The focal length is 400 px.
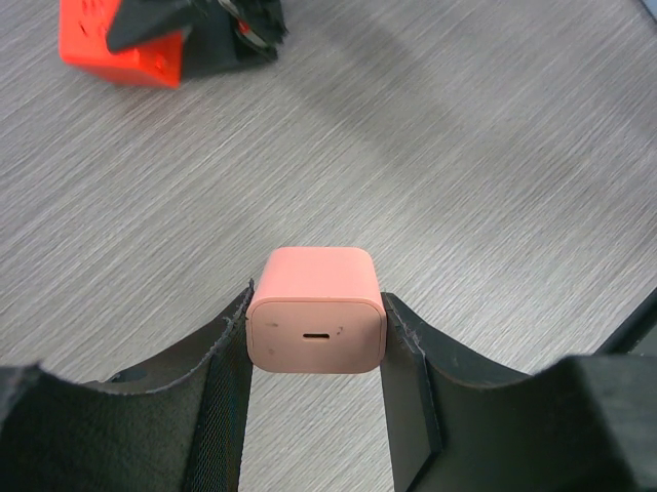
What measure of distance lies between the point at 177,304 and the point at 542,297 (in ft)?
0.969

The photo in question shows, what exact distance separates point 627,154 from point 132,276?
434 millimetres

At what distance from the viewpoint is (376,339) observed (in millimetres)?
122

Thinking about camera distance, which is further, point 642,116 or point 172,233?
point 642,116

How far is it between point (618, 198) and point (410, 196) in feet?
0.608

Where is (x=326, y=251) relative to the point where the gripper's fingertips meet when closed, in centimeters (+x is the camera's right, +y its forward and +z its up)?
(0.2, 0.1, 1.7)

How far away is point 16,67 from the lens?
33.1 centimetres

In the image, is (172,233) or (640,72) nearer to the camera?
(172,233)

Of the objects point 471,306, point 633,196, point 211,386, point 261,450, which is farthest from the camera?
point 633,196

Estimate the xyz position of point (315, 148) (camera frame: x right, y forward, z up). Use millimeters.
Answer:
(-12, 337, 84)

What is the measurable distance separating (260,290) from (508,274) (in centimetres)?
26.9

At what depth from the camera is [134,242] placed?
12.47 inches

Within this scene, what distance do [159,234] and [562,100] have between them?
36.6 centimetres

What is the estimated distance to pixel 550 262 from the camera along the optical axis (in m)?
0.336

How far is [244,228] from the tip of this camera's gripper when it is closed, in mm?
189

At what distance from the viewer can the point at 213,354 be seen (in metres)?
0.086

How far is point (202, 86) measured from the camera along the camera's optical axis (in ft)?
1.110

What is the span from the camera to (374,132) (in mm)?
342

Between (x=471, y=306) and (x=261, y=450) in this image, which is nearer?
(x=261, y=450)

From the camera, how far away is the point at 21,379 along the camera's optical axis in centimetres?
3.4

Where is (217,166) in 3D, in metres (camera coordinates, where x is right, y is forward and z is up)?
(-0.092, 0.329, 0.067)

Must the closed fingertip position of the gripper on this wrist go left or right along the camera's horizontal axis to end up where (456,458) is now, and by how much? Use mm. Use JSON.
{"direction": "right", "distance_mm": 25}

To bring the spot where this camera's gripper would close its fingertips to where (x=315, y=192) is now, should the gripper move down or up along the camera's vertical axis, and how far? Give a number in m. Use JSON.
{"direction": "up", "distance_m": 0.064}

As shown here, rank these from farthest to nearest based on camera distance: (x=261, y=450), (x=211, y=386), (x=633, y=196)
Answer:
(x=633, y=196), (x=261, y=450), (x=211, y=386)

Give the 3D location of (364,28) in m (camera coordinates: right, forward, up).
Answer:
(0.031, 0.355, 0.196)

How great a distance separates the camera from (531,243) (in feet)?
1.106

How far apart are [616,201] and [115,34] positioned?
1.354ft
